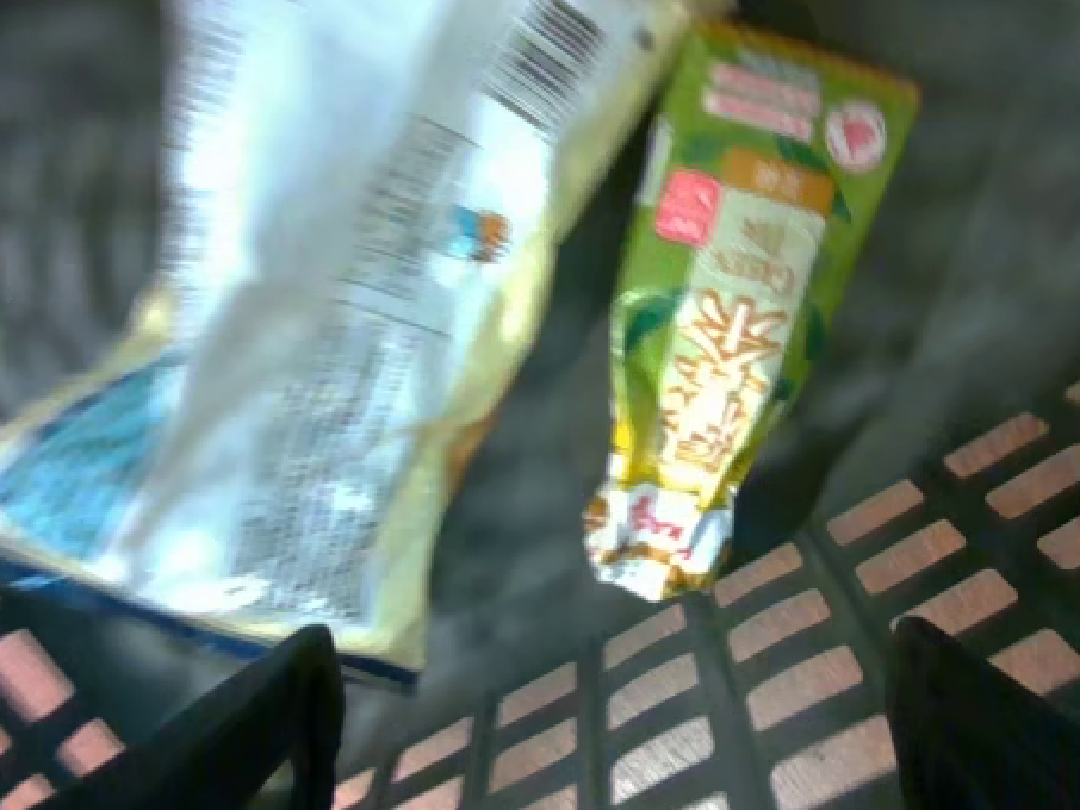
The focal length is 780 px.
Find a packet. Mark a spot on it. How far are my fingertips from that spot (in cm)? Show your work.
Where the fingertips would meet: pixel (614, 664), depth ≈ 9.5 cm
Packet: pixel (785, 125), depth ≈ 17.5 cm
Forward = object depth - fingertip depth = 17.5 - 9.5 = 8.0 cm
Right of the fingertips ≈ 3.8 cm
Down from the fingertips ≈ -9.4 cm
Distance = √(forward² + right² + down²) = √(8.0² + 3.8² + (-9.4)²) = 12.9 cm
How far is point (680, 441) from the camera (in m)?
0.191
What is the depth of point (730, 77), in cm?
17.3
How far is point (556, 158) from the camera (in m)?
0.174
